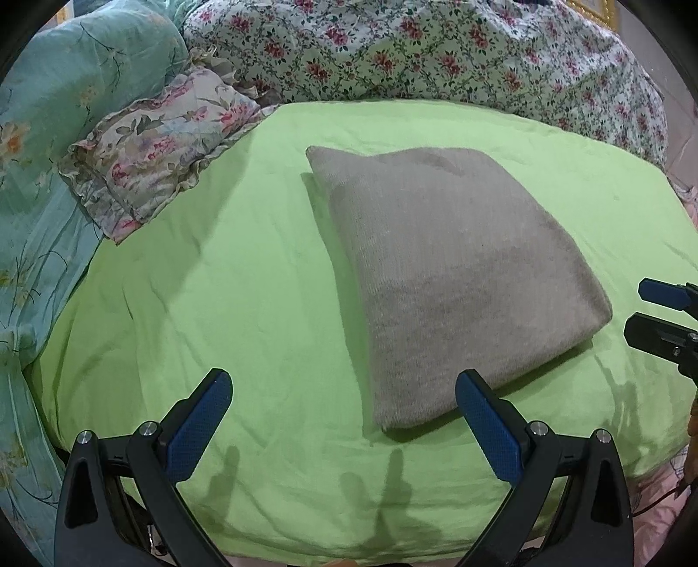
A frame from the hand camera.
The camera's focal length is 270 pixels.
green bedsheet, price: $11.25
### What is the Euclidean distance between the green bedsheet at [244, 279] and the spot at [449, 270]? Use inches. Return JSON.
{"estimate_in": 7.7}

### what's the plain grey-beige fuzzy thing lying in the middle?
a folded cloth, like a towel

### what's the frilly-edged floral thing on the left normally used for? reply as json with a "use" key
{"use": "resting your head on"}

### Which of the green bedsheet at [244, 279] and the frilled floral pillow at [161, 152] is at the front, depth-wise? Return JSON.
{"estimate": "green bedsheet"}

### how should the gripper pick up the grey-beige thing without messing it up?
pinch it gently through all the layers at a folded edge and lift slowly so it doesn't come undone.

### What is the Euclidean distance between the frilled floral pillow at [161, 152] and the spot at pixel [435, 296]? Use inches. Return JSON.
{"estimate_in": 19.6}

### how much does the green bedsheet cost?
the green bedsheet costs $11.25.

